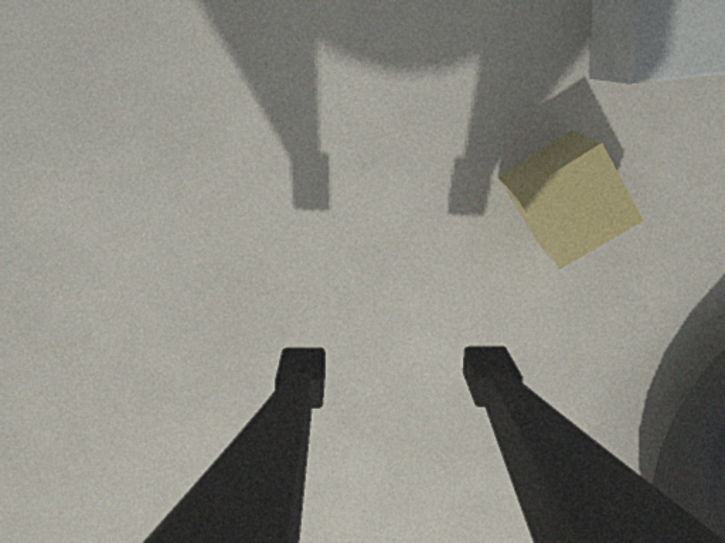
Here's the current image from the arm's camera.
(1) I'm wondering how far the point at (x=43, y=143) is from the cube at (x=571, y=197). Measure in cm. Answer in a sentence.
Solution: Taking depth into account, the cube at (x=571, y=197) and the point at (x=43, y=143) are 14.4 centimeters apart.
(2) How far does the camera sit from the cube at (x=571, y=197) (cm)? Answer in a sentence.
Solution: From the viewpoint of this photo, the cube at (x=571, y=197) is 14.2 centimeters away.
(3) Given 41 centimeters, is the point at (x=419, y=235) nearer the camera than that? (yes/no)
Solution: Yes.
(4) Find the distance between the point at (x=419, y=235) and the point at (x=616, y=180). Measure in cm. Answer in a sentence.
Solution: The distance separating the point at (x=419, y=235) and the point at (x=616, y=180) is roughly 5.5 centimeters.
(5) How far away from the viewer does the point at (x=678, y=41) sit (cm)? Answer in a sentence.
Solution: The distance between the lens and the point at (x=678, y=41) is 12.5 centimeters.
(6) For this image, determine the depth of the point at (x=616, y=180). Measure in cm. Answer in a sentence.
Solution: Measured from the camera, the point at (x=616, y=180) is 14.0 centimeters away.
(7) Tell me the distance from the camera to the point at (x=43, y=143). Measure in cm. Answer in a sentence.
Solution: The point at (x=43, y=143) sits 16.3 centimeters from the camera.
